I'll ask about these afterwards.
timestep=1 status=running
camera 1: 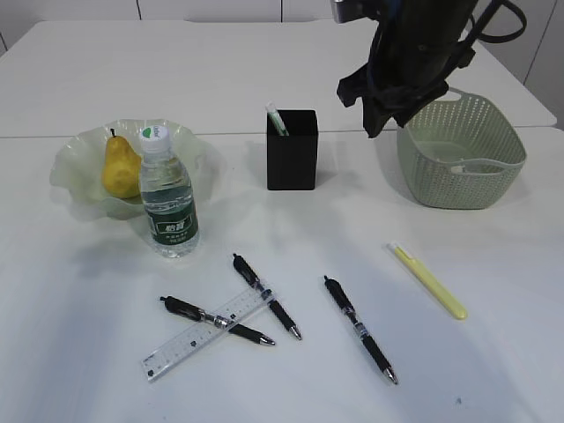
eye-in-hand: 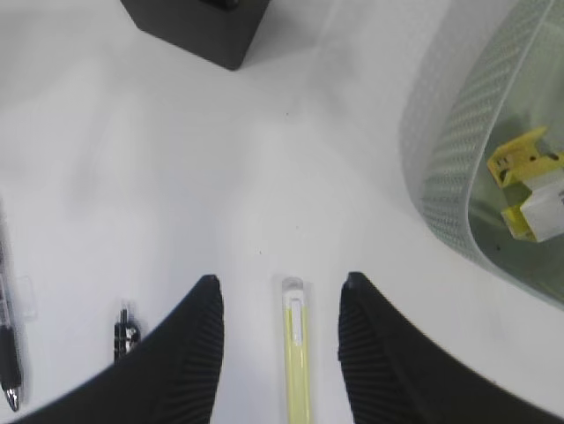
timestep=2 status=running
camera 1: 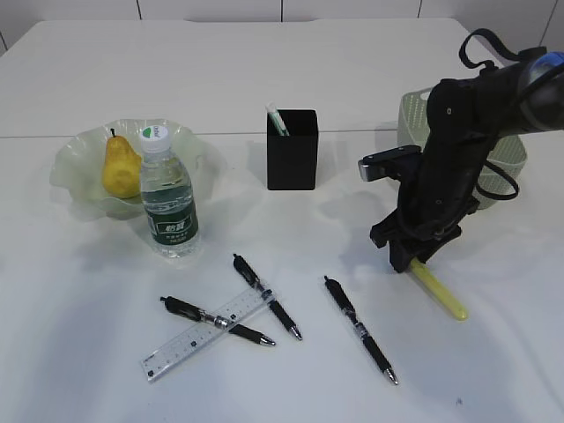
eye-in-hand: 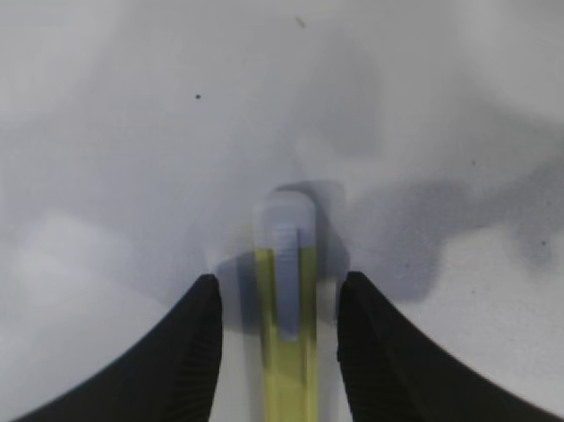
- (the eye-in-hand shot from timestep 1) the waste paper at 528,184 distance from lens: 29.3 centimetres
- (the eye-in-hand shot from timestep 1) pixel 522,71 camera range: 30.9 centimetres
